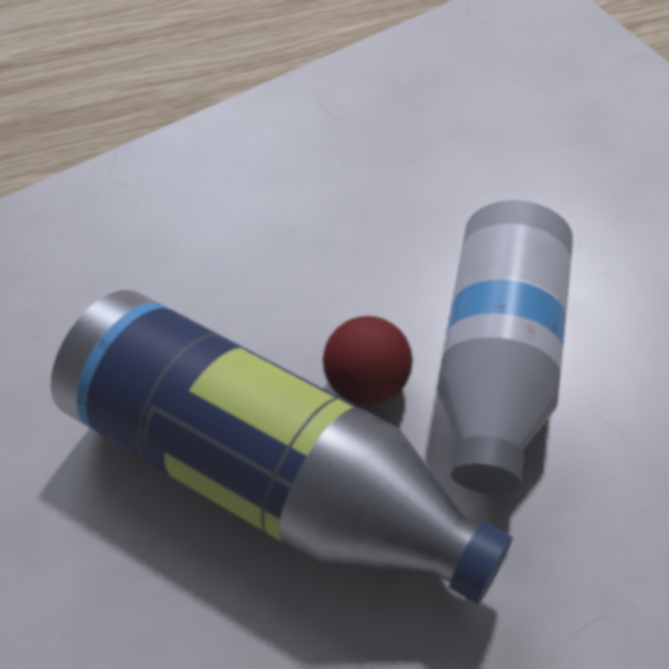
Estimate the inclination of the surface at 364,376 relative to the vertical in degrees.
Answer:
39 degrees
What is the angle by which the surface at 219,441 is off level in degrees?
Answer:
33 degrees
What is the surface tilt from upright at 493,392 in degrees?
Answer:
61 degrees
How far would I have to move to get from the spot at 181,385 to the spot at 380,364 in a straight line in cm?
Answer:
9 cm
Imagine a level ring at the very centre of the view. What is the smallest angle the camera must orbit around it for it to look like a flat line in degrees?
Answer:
56 degrees
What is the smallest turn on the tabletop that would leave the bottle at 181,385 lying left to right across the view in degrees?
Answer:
33 degrees
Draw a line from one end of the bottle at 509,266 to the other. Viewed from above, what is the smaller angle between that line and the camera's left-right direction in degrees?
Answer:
78 degrees
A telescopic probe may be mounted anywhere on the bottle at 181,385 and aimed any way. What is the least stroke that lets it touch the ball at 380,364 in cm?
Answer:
1 cm
